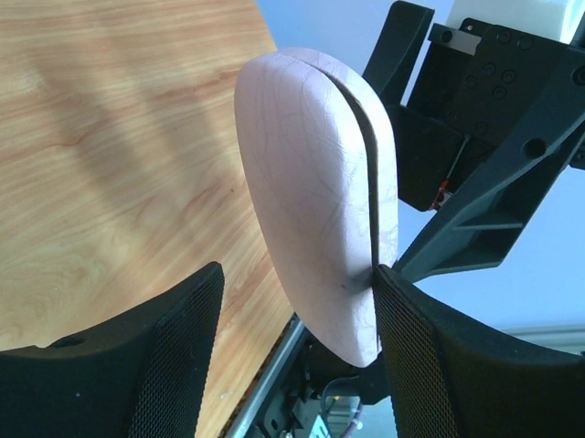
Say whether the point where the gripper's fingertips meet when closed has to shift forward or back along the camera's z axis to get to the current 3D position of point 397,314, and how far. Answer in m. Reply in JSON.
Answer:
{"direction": "back", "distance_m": 0.040}

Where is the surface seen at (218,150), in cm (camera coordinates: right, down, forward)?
(-7.4, -6.9, 39.9)

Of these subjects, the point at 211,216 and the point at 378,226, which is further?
the point at 211,216

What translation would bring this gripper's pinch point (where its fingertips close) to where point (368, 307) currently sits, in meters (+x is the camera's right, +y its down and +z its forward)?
(0.029, 0.014, 0.003)

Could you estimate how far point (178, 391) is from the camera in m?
0.095

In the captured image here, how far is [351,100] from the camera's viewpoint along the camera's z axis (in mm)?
117

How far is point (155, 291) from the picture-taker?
0.991ft

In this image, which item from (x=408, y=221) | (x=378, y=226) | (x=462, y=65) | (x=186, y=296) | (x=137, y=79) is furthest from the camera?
(x=408, y=221)

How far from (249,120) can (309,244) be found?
0.160ft

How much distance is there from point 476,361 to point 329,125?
72 millimetres

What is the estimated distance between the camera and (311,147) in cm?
11.9

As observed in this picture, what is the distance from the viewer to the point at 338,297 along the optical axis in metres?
0.150

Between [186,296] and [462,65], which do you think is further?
[462,65]

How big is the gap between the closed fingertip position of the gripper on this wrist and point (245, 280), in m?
0.247

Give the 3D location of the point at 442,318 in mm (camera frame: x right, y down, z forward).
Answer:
(35, 24, 92)

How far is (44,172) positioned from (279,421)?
29.2 centimetres

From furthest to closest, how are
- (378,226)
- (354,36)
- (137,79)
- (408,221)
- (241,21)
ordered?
(408,221)
(354,36)
(241,21)
(137,79)
(378,226)

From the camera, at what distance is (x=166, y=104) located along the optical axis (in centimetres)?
35.5

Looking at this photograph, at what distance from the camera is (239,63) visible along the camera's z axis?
462 millimetres

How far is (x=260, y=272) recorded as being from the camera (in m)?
0.409

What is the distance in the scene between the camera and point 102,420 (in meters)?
0.060

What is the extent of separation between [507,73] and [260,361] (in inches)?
12.33

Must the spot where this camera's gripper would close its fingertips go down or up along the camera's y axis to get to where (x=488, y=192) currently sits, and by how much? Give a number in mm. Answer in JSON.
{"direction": "up", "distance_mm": 31}

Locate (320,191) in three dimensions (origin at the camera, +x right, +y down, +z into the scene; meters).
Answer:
(0.009, -0.009, 0.125)

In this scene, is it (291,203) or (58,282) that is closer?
(291,203)

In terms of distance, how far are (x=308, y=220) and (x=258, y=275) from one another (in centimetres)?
27.8

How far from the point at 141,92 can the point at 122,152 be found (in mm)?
63
